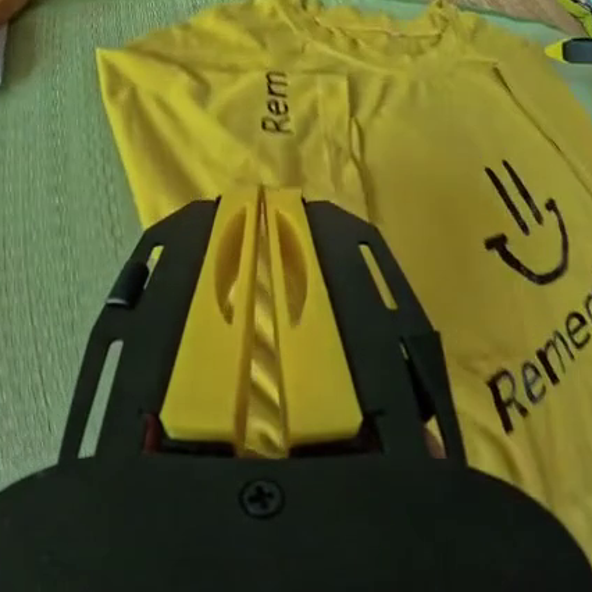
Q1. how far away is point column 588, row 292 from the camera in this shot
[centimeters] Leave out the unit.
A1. 27.8

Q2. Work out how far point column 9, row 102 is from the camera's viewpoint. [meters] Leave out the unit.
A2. 0.174

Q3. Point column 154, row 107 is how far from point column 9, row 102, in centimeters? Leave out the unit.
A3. 9.5

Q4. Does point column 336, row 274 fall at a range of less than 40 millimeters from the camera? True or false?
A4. false

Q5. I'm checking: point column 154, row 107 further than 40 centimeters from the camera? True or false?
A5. false

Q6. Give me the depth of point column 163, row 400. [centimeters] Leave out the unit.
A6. 6.9

